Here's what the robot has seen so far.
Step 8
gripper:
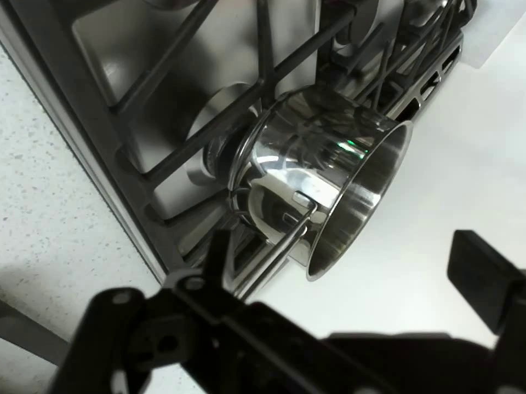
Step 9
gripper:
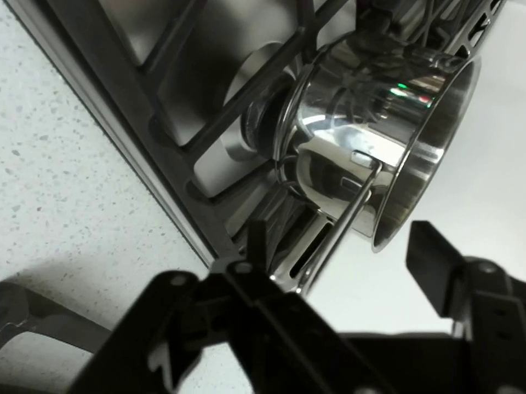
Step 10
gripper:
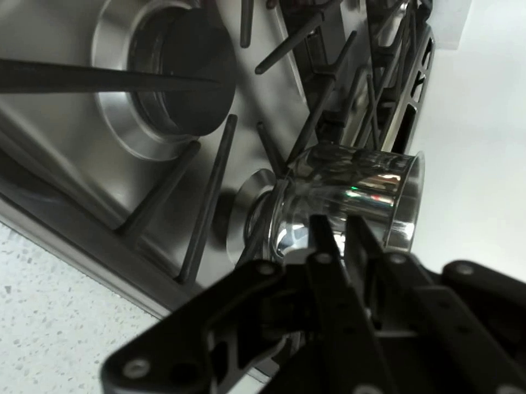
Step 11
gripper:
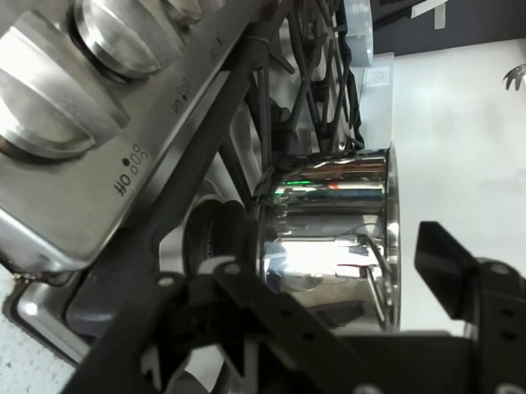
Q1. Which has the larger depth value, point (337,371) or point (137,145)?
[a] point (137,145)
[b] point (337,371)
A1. [a]

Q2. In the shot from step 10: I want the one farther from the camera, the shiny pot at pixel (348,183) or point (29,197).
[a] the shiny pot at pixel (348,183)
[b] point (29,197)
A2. [a]

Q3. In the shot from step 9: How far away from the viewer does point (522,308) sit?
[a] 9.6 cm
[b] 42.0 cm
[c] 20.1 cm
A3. [a]

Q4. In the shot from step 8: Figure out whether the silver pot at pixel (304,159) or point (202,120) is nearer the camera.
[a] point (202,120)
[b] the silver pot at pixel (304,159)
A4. [b]

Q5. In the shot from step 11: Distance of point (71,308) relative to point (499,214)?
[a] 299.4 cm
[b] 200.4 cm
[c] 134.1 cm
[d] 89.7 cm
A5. [d]

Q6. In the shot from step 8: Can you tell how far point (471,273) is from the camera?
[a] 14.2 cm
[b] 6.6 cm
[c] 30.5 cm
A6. [a]

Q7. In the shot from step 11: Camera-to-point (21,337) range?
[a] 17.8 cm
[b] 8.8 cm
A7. [a]

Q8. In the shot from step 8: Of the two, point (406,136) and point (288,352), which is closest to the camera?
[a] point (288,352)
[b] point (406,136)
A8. [a]

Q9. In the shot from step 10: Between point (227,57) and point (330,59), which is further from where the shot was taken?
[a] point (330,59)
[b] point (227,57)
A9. [a]

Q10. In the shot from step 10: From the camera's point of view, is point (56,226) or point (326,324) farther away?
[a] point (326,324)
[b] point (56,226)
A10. [b]

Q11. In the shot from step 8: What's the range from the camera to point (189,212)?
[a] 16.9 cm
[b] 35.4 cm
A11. [b]

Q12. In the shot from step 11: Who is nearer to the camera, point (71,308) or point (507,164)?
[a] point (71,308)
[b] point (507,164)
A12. [a]

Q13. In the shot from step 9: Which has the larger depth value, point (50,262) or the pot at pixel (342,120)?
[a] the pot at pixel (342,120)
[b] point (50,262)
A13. [a]

